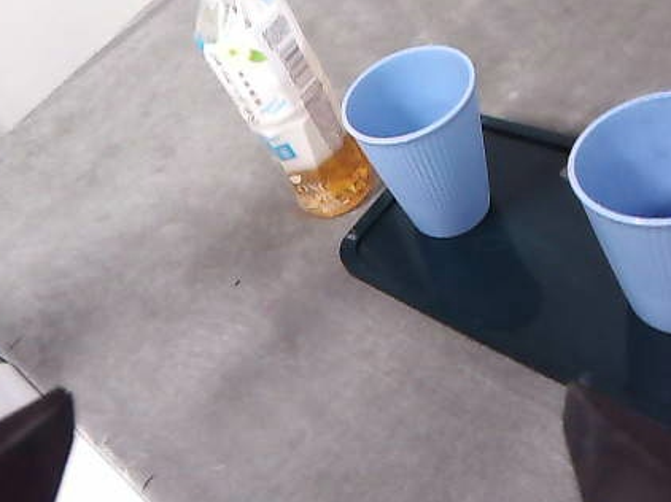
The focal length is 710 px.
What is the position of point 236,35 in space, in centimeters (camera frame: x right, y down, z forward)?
(-6.3, -13.6, 44.8)

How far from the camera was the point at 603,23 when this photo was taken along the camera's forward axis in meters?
0.56

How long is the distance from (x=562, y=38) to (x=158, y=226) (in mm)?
368

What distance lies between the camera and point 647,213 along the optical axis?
1.299 feet

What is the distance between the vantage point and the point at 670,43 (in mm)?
519

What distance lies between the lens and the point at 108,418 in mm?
509

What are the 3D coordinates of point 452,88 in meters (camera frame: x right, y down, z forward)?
(0.073, -0.102, 0.448)

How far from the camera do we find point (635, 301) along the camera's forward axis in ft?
1.25

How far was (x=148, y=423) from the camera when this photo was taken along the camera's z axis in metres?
0.49

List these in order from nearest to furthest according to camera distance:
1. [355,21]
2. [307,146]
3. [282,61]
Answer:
[282,61]
[307,146]
[355,21]

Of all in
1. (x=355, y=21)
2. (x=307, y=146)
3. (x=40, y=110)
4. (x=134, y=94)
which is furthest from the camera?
(x=40, y=110)

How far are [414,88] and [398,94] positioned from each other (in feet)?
0.04

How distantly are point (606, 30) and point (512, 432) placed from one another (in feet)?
1.09

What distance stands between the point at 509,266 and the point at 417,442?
0.412 ft

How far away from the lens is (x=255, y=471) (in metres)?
0.44

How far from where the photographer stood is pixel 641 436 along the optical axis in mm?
101

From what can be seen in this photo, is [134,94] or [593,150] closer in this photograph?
[593,150]

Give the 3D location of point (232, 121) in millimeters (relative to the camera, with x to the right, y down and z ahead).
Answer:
(-97, -123, 676)

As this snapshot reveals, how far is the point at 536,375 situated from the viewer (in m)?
0.41

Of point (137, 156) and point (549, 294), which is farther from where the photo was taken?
point (137, 156)

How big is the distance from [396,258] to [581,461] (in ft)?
1.24

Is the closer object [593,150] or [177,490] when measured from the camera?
[593,150]

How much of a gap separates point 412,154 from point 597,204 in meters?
0.12
